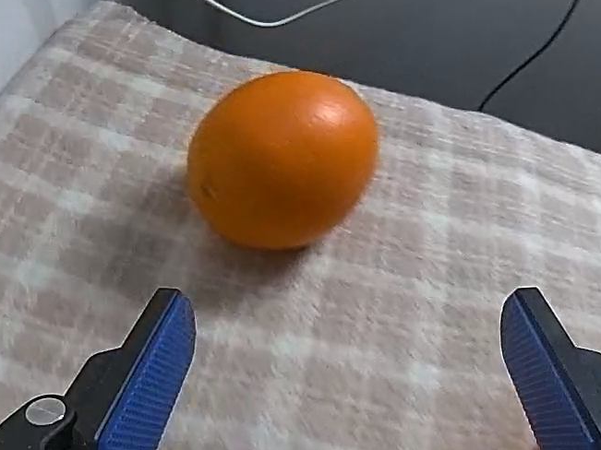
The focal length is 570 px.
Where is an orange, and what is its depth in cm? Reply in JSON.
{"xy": [279, 163], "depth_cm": 18.6}
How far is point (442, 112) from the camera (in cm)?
31.0
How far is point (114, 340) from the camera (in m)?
0.173
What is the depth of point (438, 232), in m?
0.247
